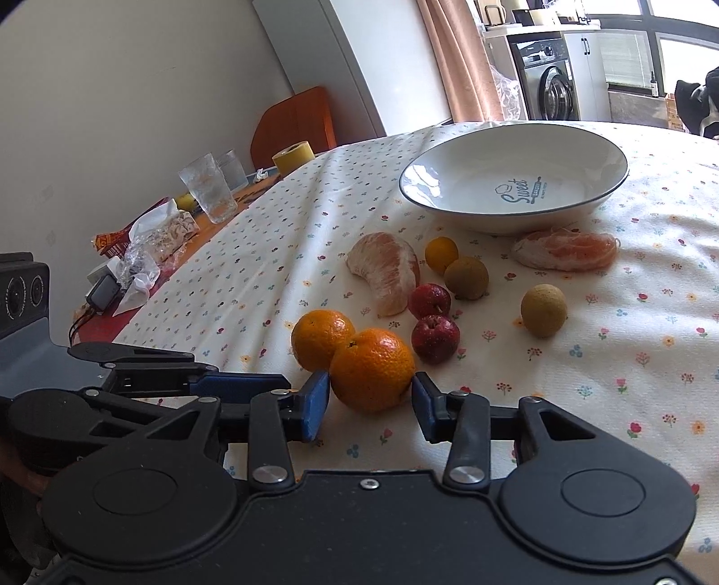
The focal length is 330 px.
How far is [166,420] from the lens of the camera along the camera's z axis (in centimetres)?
7.3

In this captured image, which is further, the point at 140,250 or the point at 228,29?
the point at 228,29

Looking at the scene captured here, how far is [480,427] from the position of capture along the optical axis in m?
0.076

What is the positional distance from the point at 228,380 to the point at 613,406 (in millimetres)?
196

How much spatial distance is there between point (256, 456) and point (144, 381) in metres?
0.137

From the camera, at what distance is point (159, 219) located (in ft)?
1.860

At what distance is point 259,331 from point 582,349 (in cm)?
22.7

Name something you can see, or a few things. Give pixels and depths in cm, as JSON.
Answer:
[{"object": "white bowl", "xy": [449, 179], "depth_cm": 31.5}, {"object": "tape roll", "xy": [293, 155], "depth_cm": 59.8}]

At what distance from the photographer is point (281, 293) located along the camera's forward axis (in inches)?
11.40

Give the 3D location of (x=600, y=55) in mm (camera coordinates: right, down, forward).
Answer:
(1697, -1770, 1510)

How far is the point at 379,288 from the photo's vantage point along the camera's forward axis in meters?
0.225

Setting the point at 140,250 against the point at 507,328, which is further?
the point at 140,250

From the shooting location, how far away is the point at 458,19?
2.965 feet

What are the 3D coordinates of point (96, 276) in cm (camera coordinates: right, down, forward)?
(-58.7, -4.4, 54.5)

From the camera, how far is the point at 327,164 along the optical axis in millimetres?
536

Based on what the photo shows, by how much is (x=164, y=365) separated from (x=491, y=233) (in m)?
0.230

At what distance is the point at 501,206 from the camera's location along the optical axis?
0.259 m

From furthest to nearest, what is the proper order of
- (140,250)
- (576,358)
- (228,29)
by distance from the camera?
(228,29), (140,250), (576,358)
